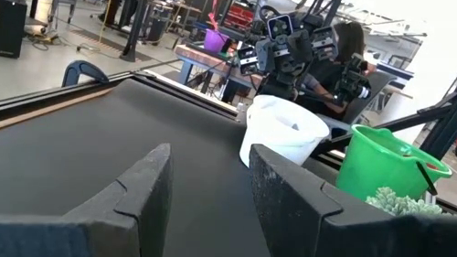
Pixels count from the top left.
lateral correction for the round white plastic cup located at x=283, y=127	right: 15.1 cm
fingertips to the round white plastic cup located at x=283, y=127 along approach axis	36.1 cm
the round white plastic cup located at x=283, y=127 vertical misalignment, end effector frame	down: 14.6 cm
